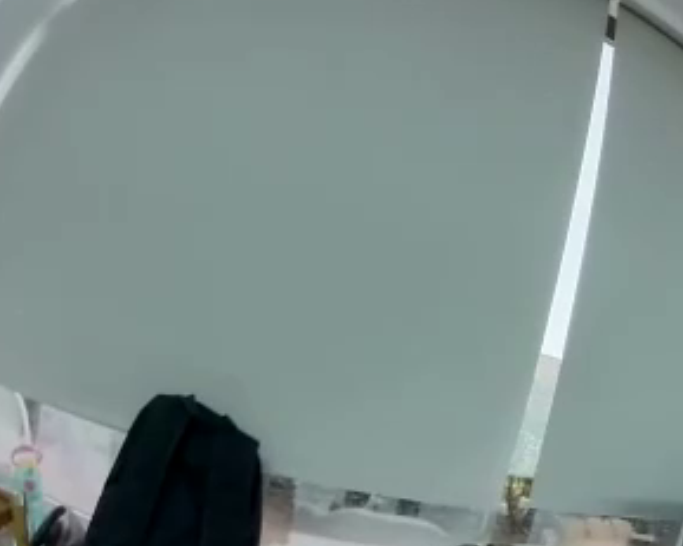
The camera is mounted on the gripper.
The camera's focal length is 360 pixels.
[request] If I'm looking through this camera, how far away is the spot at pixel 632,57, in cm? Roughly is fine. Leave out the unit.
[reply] 91
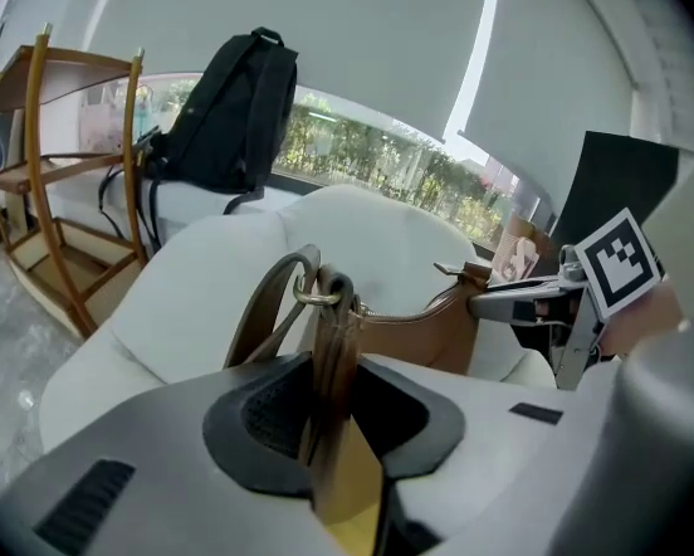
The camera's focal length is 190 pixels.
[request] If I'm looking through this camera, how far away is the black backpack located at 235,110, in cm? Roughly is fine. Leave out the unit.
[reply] 32
